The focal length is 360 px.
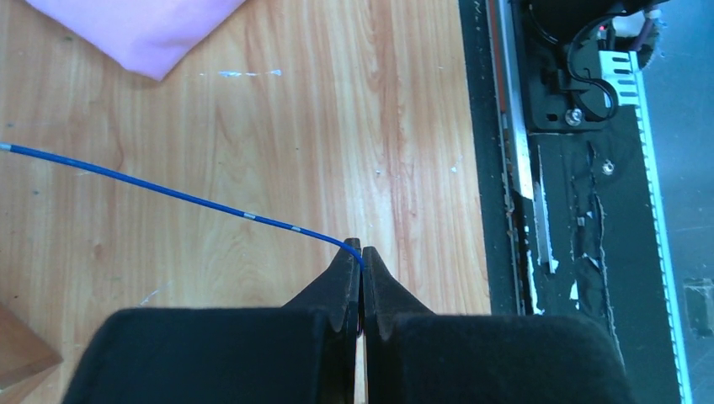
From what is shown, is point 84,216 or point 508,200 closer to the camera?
point 84,216

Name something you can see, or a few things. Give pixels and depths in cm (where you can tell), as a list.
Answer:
- cable (168,192)
- black base rail (572,211): 28.8 cm

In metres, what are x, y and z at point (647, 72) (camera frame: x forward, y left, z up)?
(0.318, -0.252, 0.118)

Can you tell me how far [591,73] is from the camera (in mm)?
295

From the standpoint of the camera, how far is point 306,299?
0.284 ft

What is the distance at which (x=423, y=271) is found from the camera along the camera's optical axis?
26.1cm

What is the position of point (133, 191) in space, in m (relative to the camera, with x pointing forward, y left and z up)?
(0.234, 0.149, 0.009)

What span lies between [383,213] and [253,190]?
92 millimetres

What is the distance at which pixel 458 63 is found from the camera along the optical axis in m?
0.287

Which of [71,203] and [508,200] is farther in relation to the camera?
[508,200]

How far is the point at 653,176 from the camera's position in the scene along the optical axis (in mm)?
304

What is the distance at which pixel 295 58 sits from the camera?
0.264m

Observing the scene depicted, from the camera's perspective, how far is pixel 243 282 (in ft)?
0.785

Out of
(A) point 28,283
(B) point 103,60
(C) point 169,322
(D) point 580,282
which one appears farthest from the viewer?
(D) point 580,282

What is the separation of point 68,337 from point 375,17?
0.300 meters

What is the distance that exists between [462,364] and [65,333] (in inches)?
10.74

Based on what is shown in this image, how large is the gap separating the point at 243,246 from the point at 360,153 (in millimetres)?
104

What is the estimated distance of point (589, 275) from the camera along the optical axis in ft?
0.930
